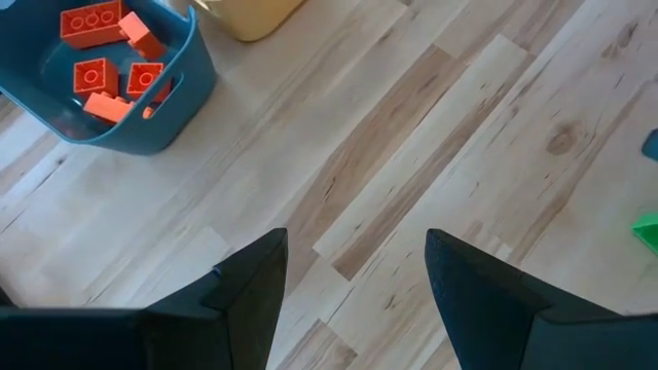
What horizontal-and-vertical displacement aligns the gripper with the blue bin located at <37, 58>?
left 32 cm / up 7 cm
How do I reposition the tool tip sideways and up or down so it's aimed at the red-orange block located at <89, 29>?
left 26 cm / up 9 cm
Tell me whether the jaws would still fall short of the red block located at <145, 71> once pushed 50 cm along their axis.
no
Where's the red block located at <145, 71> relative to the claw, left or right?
left
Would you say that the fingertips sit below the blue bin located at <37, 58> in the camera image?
yes
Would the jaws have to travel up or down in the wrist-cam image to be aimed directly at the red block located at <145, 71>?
up
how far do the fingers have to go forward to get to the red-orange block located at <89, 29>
~28 cm
